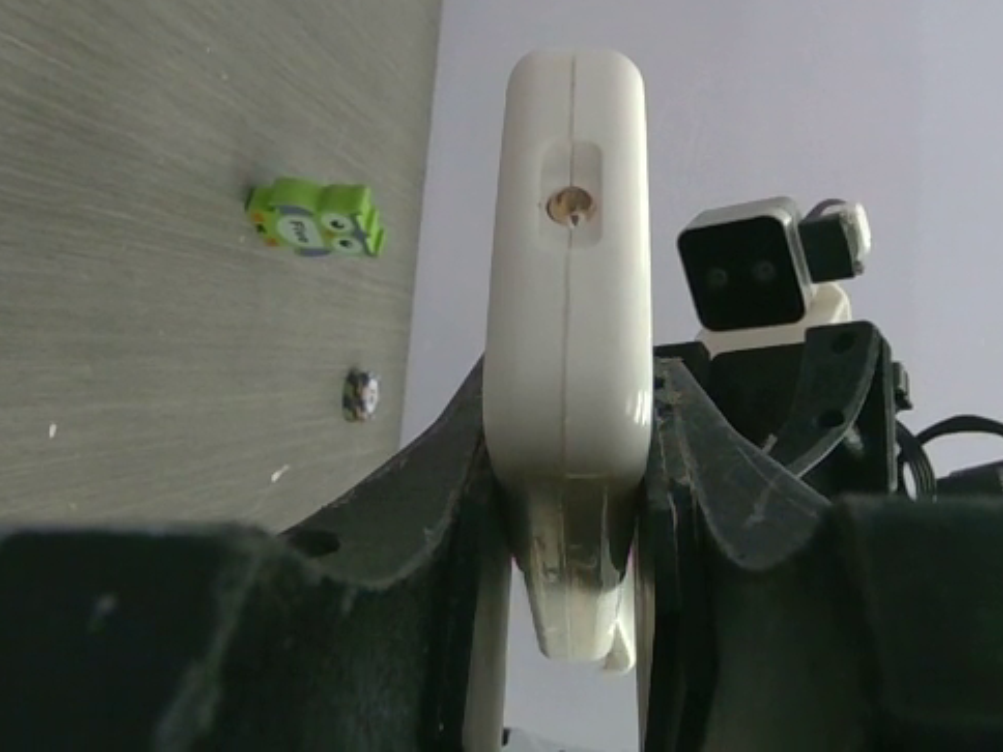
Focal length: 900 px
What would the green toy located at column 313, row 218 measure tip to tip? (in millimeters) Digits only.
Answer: 73
